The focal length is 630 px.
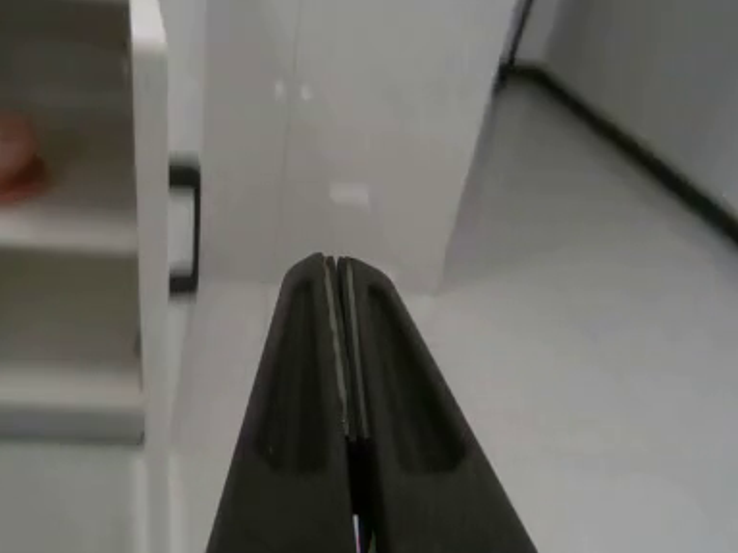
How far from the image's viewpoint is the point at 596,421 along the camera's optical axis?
4.125 feet

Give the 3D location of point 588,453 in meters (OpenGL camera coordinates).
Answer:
(0.391, -0.321, -1.179)

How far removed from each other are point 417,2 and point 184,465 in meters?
0.93

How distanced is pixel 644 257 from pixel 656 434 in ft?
2.44

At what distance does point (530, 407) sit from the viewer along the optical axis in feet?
4.12

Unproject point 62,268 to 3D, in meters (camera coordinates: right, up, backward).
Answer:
(-0.584, 0.016, -1.135)

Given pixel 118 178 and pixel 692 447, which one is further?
pixel 692 447

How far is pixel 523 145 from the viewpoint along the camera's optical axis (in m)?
2.45

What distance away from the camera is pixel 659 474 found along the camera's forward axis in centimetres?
116.5

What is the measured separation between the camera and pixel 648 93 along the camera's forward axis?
2.66 meters

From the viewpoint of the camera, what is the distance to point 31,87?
3.556ft

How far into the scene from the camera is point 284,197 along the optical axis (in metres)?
1.38

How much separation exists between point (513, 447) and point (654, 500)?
23.6 centimetres

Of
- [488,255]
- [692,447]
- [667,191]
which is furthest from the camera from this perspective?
[667,191]

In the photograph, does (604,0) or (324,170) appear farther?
(604,0)

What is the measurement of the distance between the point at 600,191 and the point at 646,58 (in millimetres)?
818

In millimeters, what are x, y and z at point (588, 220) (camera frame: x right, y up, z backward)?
(654, 168, -2002)

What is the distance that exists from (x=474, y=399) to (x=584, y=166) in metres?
1.41

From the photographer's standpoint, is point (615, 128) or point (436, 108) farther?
point (615, 128)

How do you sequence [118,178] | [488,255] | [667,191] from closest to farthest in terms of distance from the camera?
[118,178] → [488,255] → [667,191]

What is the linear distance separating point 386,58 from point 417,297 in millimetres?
548

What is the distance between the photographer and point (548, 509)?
3.454 feet

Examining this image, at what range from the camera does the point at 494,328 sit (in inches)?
57.54
